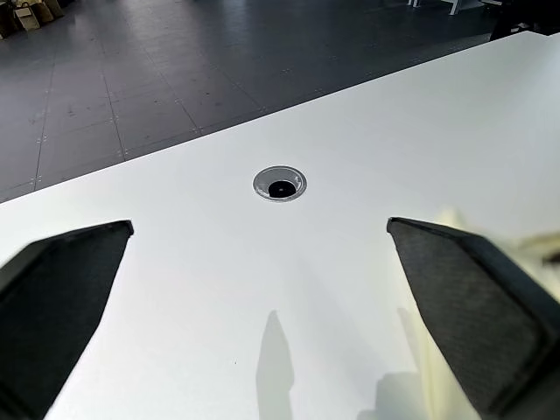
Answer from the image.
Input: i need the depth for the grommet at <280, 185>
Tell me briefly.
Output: Close to 31.4 centimeters.
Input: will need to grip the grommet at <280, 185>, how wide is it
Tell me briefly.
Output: Just about 6.3 centimeters.
